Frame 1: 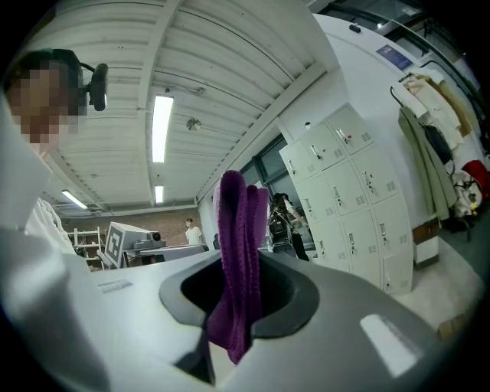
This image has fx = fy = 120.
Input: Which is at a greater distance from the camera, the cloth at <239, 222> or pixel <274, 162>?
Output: The more distant is pixel <274, 162>.
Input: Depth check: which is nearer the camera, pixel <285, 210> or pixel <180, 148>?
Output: Pixel <285, 210> is closest.
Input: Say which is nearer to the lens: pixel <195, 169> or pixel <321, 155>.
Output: That would be pixel <321, 155>.
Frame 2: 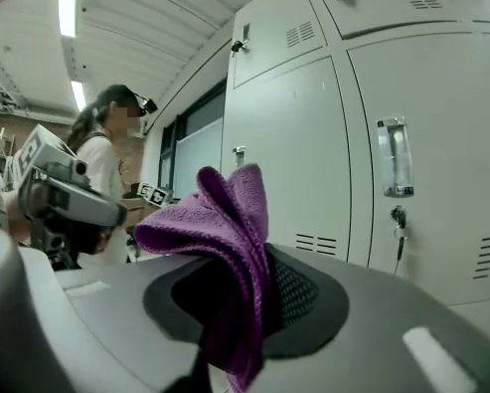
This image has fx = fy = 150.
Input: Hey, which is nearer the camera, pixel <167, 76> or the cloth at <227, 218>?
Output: The nearer one is the cloth at <227, 218>.
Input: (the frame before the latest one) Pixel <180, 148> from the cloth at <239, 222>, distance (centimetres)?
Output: About 257 centimetres apart.
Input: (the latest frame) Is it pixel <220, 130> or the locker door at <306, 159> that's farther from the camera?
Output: The more distant is pixel <220, 130>.
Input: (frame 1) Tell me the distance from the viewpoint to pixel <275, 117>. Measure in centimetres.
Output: It's about 177 centimetres away.
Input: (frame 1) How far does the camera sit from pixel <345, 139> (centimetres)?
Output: The camera is 77 centimetres from pixel <345, 139>.
